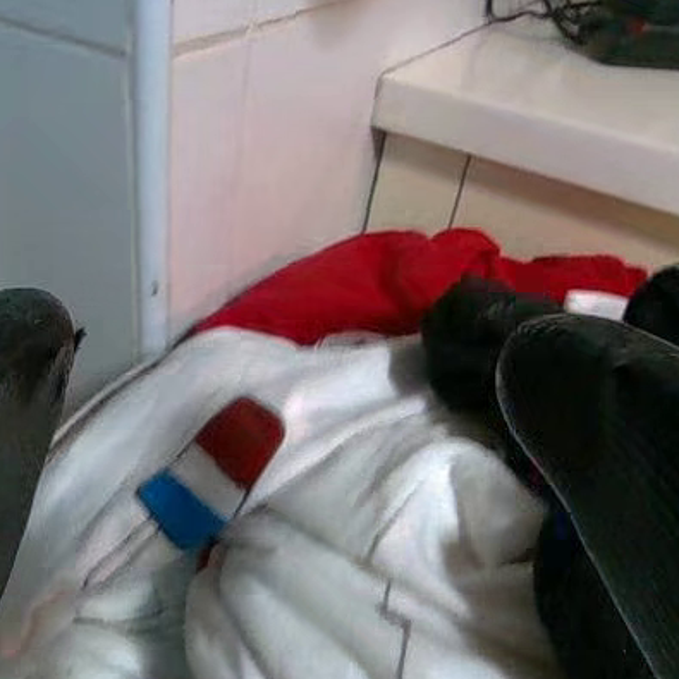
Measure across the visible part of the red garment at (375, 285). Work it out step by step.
Actual span ≈ 19.6 cm
Edges: (238, 298), (621, 262)
Apparent span = √((621 - 238)² + (298 - 262)²) = 385 px
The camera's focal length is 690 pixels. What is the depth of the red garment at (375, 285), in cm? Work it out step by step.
Distance from the camera = focal length × actual span / apparent span = 690 × 19.6 / 385 = 35.1 cm
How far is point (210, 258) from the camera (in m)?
0.35
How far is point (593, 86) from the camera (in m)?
0.47
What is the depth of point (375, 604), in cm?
17.0
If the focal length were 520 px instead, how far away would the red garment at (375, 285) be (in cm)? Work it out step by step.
Distance from the camera = focal length × actual span / apparent span = 520 × 19.6 / 385 = 26.5 cm
